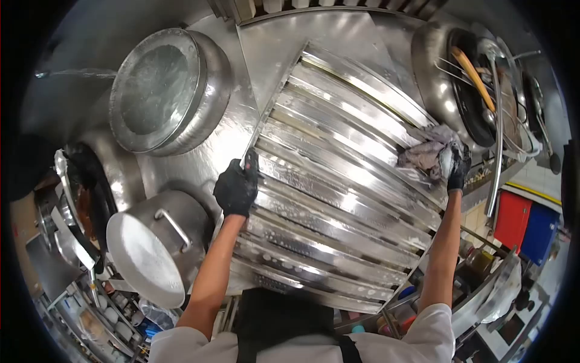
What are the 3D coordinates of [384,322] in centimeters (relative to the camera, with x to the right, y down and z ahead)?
(59.6, 88.8, 86.5)

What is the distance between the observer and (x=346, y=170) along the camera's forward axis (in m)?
0.423

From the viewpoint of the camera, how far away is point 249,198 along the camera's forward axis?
39.4cm

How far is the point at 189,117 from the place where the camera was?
13.43 inches

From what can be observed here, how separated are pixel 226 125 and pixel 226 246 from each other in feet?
1.012

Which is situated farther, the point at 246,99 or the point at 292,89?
the point at 246,99

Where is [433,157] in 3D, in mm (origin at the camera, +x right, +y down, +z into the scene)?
(360, -77, 376)

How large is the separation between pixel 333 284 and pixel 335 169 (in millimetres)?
345

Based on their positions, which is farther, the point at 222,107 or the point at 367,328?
the point at 367,328

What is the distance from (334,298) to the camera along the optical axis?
0.508 meters

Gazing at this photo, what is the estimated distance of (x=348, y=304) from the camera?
516 millimetres

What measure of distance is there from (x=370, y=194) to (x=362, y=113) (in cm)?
19.6

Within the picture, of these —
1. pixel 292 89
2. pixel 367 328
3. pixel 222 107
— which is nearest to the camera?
pixel 292 89

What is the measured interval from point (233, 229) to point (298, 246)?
0.570 ft

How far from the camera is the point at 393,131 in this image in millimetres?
392

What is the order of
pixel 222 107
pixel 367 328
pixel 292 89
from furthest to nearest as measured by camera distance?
1. pixel 367 328
2. pixel 222 107
3. pixel 292 89

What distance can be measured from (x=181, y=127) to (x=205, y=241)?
0.307 meters

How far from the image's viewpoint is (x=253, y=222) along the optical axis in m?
0.439

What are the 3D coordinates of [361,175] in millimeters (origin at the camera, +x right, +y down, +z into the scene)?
(164, -27, 427)

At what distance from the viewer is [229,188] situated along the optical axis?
14.76 inches

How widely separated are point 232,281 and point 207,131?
453 mm

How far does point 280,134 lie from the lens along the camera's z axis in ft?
1.301
